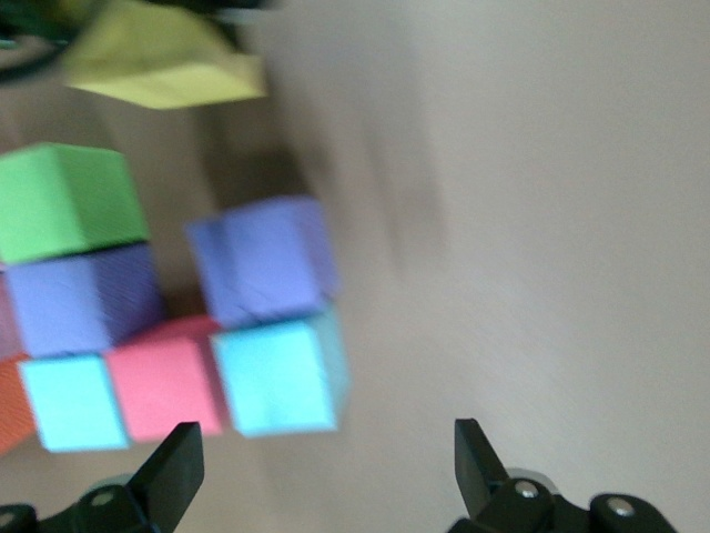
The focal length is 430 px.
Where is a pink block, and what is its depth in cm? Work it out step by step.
Pixel: (163, 371)
Edges: (114, 385), (217, 374)
Size in pixels = √((217 - 114)² + (385 - 374)²) = 104 px
True size ≈ 6.4 cm
Depth = focal length · true size / size in pixels = 430 · 6.4 / 104 = 26.5 cm
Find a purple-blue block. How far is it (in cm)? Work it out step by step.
Pixel: (84, 302)
Edges: (78, 255), (94, 350)
Size in pixels = √((94 - 78)² + (350 - 255)²) = 96 px
True size ≈ 5.8 cm
Depth = focal length · true size / size in pixels = 430 · 5.8 / 96 = 26.0 cm
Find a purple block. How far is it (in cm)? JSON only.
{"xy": [11, 347], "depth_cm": 31.6}
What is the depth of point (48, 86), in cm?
29.3
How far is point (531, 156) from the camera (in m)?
0.258
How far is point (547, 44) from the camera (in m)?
0.246
